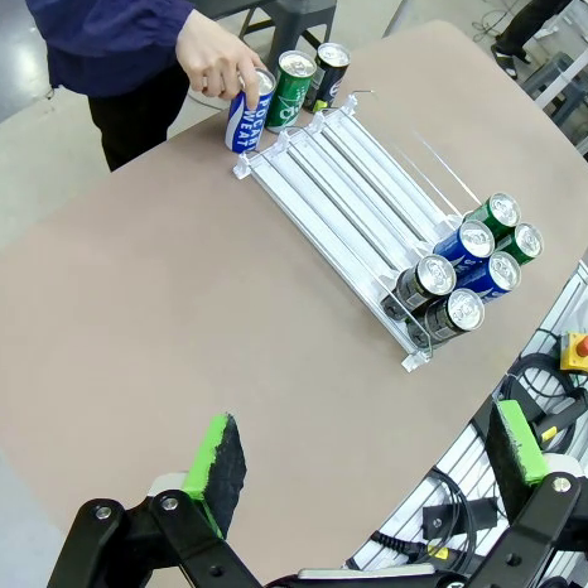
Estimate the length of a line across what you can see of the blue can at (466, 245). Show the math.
Actual size ≈ 5.2 cm
Endpoints: (454, 231), (481, 263)
Size in the image = √((481 − 454)² + (263 − 231)²) = 42 px
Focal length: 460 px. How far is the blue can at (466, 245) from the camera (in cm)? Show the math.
Depth = focal length × actual size / size in the image = 460 × 5.2 / 42 = 57.0 cm
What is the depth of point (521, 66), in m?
2.505
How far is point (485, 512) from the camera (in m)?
0.723
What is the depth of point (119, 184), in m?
0.576
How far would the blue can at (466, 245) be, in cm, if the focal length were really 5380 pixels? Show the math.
Depth = focal length × actual size / size in the image = 5380 × 5.2 / 42 = 666.1 cm
